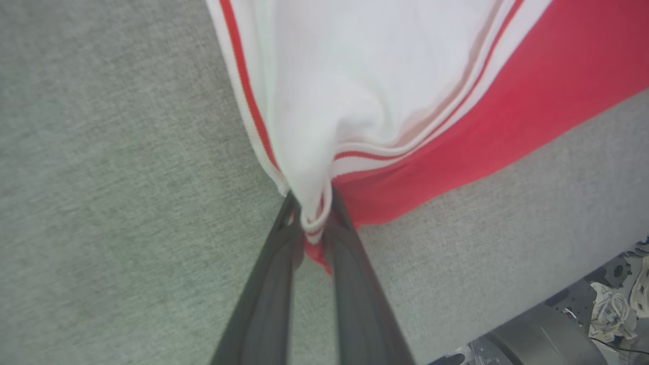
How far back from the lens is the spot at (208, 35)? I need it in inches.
The depth is 3.4 in.
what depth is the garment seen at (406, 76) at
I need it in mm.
About 96 mm.
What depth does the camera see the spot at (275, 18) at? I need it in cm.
Around 8.5 cm.
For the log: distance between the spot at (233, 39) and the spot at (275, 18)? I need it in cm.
Around 1.6 cm, point to point.
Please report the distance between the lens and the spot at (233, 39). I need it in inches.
3.4 in from the camera.
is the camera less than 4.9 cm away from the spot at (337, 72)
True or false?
False.
